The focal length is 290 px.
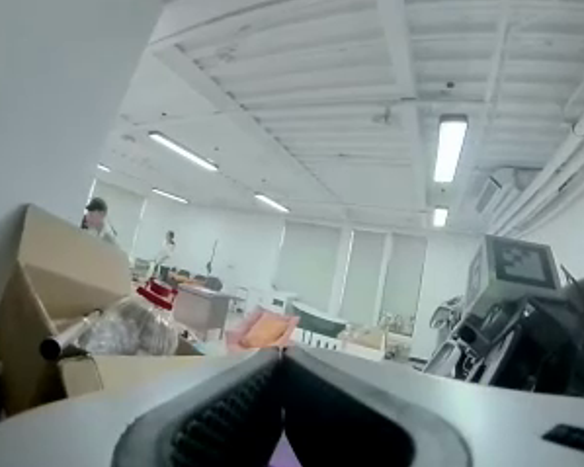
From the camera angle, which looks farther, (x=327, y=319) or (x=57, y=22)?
(x=327, y=319)

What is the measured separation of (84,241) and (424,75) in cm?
226.7

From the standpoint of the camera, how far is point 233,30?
1.705 m

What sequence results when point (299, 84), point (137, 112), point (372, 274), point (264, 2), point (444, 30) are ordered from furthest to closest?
1. point (372, 274)
2. point (137, 112)
3. point (299, 84)
4. point (444, 30)
5. point (264, 2)

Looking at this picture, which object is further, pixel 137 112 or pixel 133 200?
pixel 133 200

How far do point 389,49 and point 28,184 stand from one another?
1843mm

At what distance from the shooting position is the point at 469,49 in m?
1.469

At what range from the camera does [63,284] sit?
37.34 inches

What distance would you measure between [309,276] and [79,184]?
4.079 metres

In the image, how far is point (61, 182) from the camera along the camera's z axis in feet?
3.285

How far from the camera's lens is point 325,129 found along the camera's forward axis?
2.895 meters

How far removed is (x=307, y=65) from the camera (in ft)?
6.474

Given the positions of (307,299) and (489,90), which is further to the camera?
(307,299)

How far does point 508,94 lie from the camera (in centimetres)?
172.4

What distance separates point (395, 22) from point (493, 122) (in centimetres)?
145.8

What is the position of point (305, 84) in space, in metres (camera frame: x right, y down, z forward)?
(0.118, -1.201, 2.207)

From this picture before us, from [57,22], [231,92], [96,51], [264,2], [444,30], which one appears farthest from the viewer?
[231,92]

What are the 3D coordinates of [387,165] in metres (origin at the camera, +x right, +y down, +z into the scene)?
(1.140, -0.799, 3.356)

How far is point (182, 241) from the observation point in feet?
17.109

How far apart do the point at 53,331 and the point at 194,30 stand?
1664 mm

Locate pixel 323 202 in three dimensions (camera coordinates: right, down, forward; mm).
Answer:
(483, -479, 4518)

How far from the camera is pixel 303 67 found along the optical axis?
199.2 cm

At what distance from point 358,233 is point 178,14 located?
4012mm
